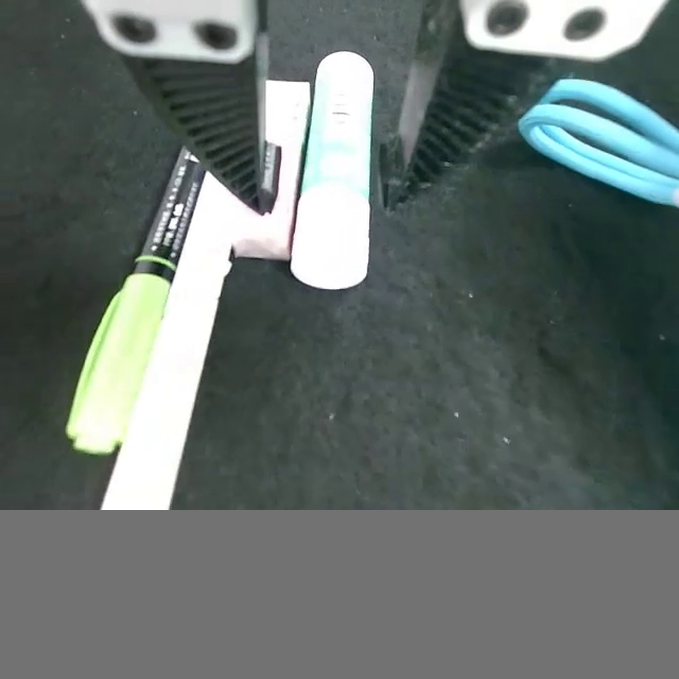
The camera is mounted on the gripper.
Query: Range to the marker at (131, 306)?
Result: 11.8 cm.
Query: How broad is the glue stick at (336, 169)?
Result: 2.0 cm.
